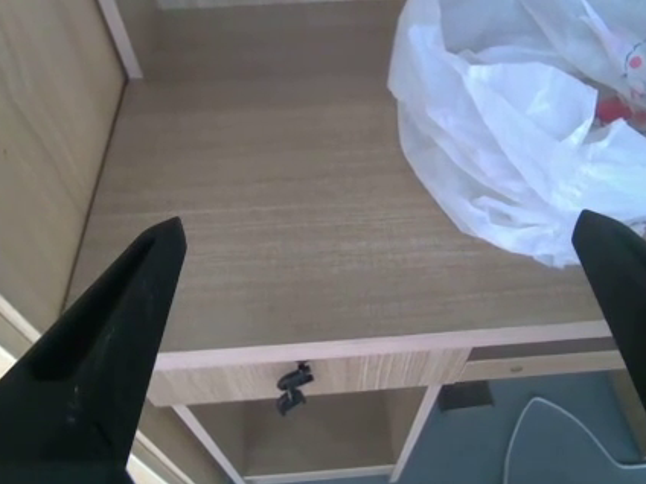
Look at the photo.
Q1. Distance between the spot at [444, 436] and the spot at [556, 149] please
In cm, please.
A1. Approximately 77 centimeters.

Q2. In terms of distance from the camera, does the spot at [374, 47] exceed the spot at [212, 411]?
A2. no

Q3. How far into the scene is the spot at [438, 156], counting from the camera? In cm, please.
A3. About 41 centimeters.

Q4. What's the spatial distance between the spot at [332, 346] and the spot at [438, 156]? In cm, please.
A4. About 18 centimeters.

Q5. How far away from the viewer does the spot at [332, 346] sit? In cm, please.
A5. 35 centimeters.

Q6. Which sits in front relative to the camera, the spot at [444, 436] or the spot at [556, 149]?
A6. The spot at [556, 149] sits closer.

